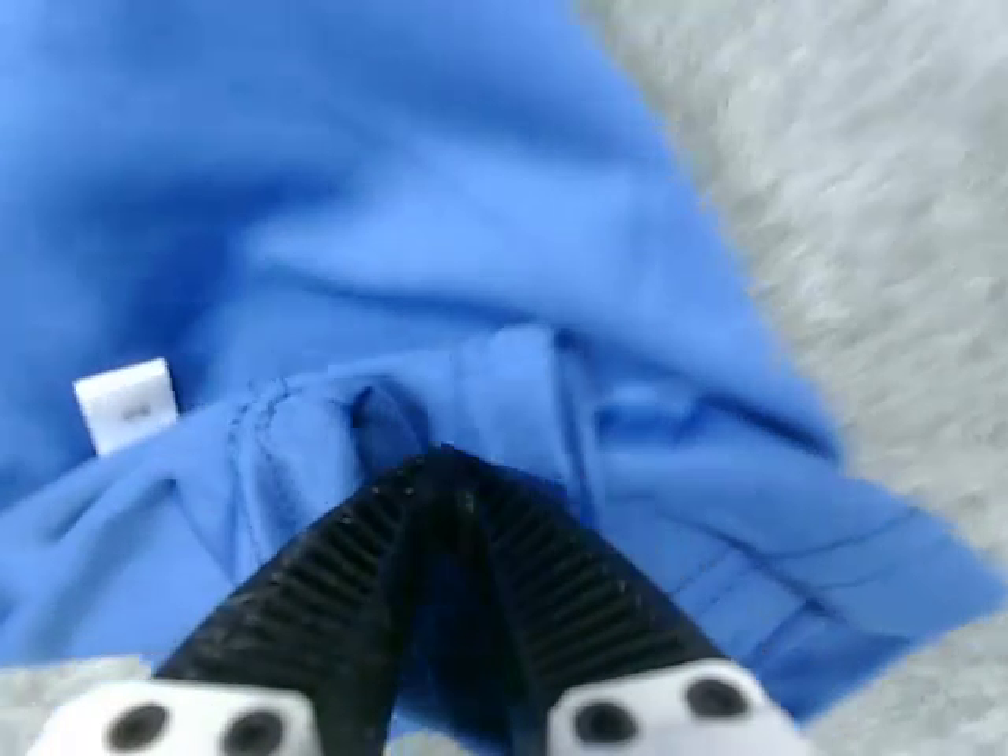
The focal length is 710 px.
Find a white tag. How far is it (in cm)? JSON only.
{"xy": [131, 403], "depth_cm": 13.5}
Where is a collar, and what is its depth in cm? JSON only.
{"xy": [520, 380], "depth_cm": 12.8}
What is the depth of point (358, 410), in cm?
13.4
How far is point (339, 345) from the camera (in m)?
0.132
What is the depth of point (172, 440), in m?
0.136
